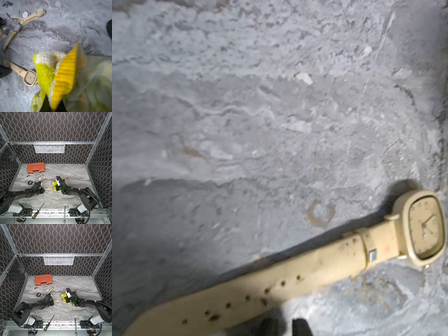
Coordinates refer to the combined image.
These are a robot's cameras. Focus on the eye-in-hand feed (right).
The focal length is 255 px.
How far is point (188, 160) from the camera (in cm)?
8.8
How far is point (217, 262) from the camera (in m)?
0.092
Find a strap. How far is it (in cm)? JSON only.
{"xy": [244, 302], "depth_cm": 9.2}
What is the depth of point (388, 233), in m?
0.121
